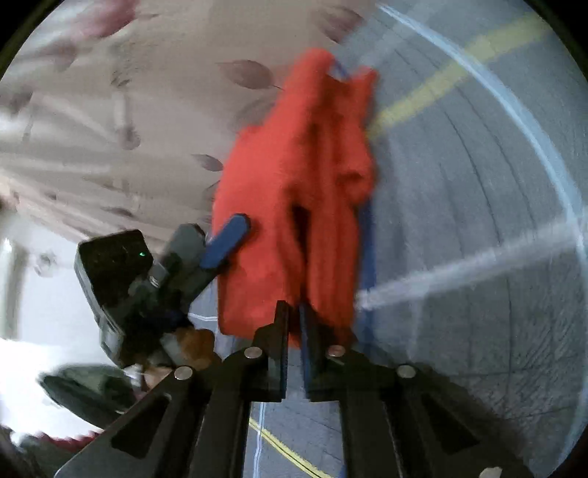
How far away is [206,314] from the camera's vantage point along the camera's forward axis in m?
0.49

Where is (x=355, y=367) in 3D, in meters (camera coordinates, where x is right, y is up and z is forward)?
(0.023, -0.043, 0.071)

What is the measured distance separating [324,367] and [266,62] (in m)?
0.36

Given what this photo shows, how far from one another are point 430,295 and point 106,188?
817 millimetres

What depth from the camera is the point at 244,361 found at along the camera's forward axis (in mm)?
75

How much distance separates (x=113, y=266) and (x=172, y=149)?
395 millimetres

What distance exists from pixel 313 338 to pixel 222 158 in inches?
19.67

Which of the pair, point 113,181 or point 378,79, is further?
point 113,181

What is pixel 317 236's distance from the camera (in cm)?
13.3

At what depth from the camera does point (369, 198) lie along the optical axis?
0.475 ft

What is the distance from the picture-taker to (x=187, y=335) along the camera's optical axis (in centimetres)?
19.0

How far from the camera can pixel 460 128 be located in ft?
0.29

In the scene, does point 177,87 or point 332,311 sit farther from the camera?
point 177,87

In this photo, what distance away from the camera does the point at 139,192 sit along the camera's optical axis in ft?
1.85

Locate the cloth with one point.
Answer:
[294, 177]

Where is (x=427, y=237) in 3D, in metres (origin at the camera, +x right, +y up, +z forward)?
(0.068, 0.006, 0.099)

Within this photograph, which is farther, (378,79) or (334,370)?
(378,79)

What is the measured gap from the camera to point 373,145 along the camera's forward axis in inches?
6.03
